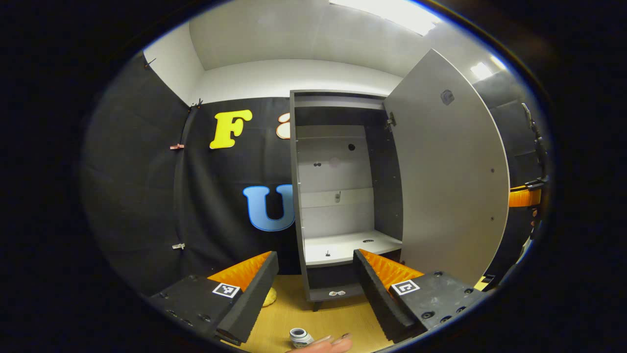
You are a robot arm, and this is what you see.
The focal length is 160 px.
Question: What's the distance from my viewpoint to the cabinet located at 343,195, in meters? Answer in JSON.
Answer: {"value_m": 0.741}

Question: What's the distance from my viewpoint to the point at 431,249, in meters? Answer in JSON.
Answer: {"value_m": 0.303}

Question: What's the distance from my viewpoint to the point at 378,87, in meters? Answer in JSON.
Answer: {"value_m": 1.243}

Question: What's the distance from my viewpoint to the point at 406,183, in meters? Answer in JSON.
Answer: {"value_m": 0.455}

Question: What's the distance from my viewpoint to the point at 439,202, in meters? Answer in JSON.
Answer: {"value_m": 0.304}

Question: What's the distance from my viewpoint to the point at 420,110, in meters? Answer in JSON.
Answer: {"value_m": 0.330}

